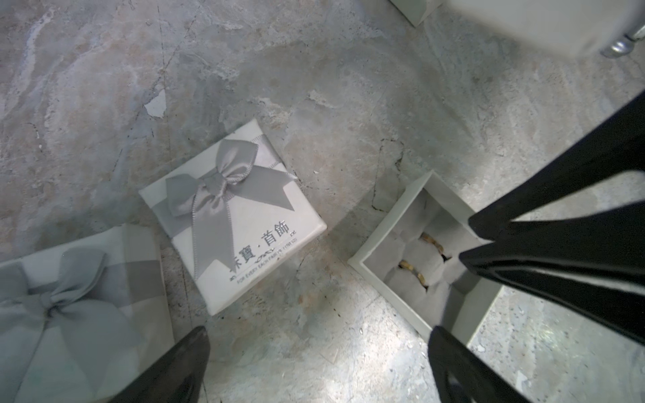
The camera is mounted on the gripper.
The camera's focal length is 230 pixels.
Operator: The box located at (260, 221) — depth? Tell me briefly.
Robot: The depth of the box located at (260, 221) is 12.1 cm.
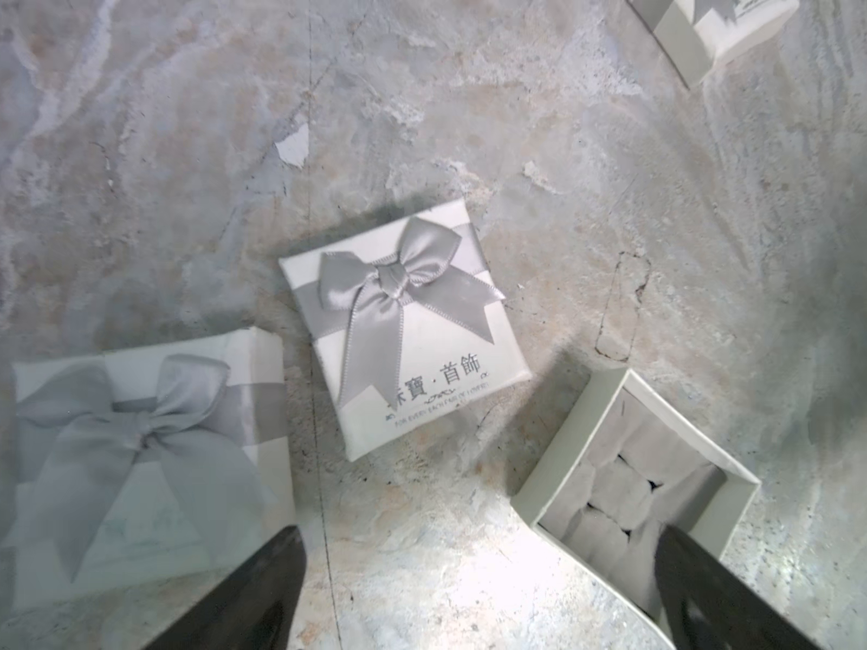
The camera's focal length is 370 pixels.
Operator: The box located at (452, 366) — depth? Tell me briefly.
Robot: The depth of the box located at (452, 366) is 13.6 cm.
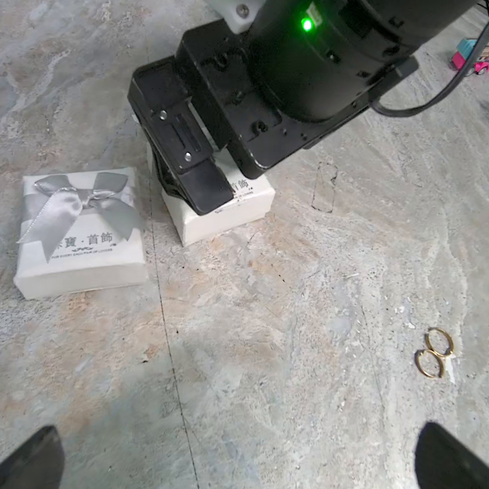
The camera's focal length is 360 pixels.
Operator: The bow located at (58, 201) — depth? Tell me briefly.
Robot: The depth of the bow located at (58, 201) is 22.8 cm.
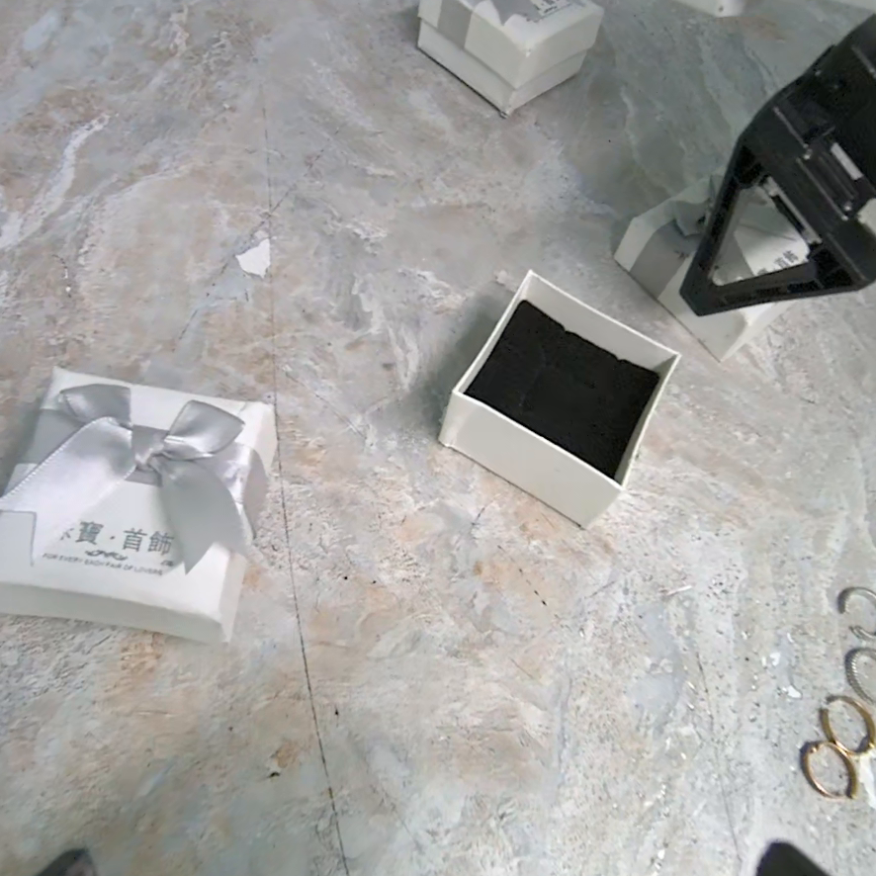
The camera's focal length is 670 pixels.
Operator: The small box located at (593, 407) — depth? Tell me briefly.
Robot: The depth of the small box located at (593, 407) is 27.7 cm.
